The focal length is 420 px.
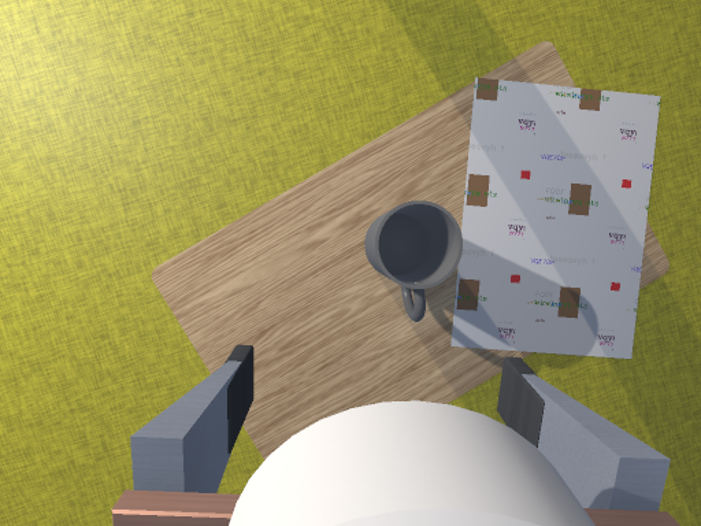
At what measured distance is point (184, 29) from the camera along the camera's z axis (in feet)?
1.446

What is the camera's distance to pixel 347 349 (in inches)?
18.25

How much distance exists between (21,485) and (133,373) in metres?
0.174

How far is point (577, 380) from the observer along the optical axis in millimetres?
477

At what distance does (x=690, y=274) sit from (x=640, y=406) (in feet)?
0.530

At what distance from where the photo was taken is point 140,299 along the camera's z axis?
452 mm

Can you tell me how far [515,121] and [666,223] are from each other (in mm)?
209

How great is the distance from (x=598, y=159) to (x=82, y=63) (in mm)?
566

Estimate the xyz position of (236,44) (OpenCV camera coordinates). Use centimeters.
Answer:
(-12.2, -23.2, 44.4)

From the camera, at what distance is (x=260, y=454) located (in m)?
0.465

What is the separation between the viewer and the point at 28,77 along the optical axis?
0.436 m

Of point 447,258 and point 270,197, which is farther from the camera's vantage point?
point 270,197

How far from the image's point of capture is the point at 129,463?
460mm

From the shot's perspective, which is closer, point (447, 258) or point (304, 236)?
point (447, 258)

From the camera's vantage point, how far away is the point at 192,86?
1.456 feet

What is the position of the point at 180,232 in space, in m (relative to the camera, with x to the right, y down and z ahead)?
(-0.184, -0.033, 0.450)

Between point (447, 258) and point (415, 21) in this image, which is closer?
point (447, 258)
